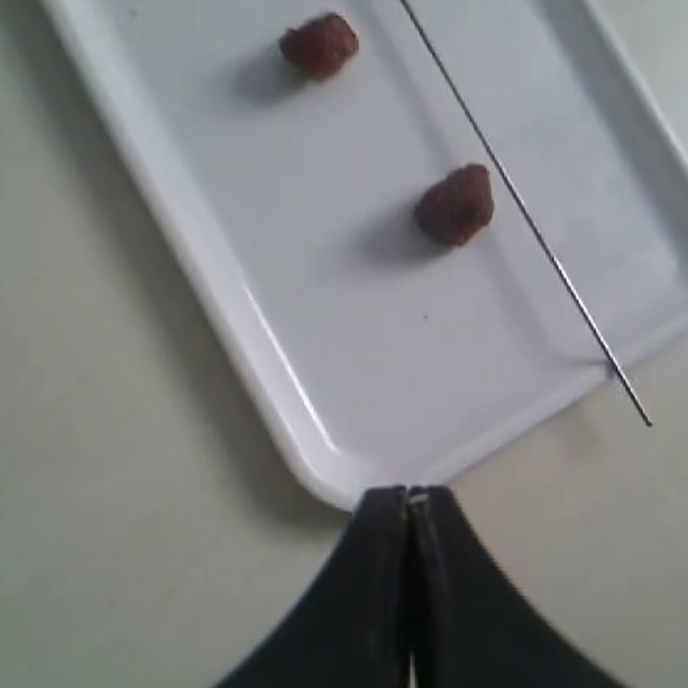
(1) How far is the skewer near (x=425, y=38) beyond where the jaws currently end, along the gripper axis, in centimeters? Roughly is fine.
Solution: 21 centimeters
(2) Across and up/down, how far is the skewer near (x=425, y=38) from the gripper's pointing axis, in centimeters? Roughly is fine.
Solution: 1 centimeter to the right, 8 centimeters up
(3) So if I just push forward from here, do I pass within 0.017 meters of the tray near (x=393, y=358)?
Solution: no
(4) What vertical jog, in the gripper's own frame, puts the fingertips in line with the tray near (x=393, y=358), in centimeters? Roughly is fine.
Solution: 3 centimeters down
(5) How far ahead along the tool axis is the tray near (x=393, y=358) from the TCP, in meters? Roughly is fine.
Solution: 0.15 meters
